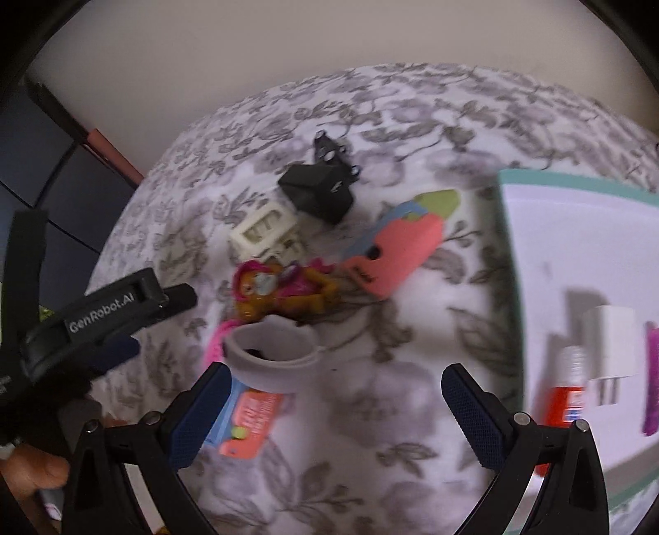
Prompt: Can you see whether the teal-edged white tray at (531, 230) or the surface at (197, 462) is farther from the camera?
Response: The surface at (197, 462)

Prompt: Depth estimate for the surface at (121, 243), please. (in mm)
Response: About 400 millimetres

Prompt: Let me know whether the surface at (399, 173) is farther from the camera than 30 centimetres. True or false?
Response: False

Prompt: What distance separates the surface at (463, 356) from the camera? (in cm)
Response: About 13.0 centimetres

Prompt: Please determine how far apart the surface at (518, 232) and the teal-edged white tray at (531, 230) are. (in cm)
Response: About 1.2 centimetres

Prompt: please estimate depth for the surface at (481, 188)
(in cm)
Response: About 16.4 centimetres

